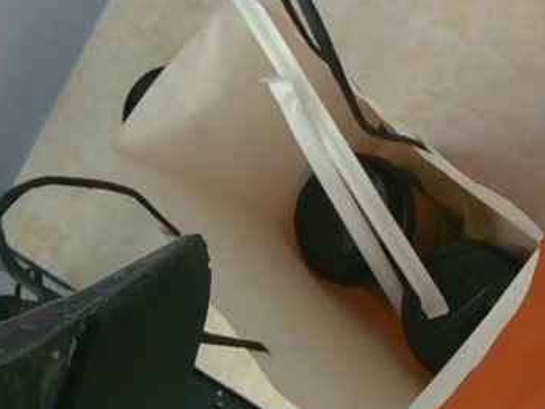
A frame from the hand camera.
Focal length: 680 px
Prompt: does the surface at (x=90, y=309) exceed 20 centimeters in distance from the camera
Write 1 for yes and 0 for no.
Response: 0

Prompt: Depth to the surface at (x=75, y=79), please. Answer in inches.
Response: 33.4

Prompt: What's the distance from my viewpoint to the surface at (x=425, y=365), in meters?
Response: 0.414

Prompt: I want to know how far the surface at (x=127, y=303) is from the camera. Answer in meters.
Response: 0.112

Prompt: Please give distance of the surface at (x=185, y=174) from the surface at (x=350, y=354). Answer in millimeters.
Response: 139

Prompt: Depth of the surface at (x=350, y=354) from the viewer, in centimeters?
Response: 35.7

